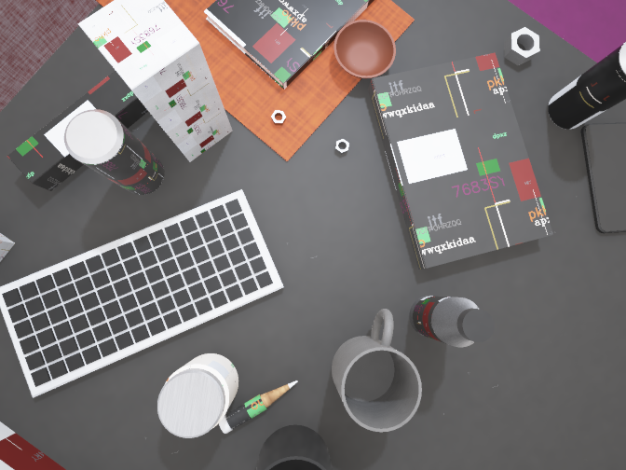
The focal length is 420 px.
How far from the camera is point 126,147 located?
40.5 centimetres

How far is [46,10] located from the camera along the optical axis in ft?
2.856

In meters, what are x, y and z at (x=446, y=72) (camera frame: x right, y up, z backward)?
(0.171, 0.208, -0.530)

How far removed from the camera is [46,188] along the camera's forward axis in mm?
504

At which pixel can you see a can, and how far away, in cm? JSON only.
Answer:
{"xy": [608, 82], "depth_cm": 45.2}

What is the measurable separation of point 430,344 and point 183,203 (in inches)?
13.85

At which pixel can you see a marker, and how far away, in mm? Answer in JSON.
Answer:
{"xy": [251, 408], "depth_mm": 476}

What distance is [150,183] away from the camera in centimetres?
49.3

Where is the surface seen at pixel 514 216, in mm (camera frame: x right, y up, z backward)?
(249, 22, -509)

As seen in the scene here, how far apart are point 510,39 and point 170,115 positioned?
453mm

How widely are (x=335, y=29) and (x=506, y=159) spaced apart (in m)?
0.275

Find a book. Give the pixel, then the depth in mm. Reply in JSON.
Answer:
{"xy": [457, 160], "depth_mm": 515}

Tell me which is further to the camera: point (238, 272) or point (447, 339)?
point (238, 272)

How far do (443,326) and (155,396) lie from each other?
336mm

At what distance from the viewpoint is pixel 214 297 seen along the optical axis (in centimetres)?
49.2

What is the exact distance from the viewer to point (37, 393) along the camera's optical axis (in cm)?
47.3

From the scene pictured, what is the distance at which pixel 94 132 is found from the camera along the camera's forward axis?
1.285 ft

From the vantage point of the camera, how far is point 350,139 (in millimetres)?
543

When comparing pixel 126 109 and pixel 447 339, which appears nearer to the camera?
pixel 447 339
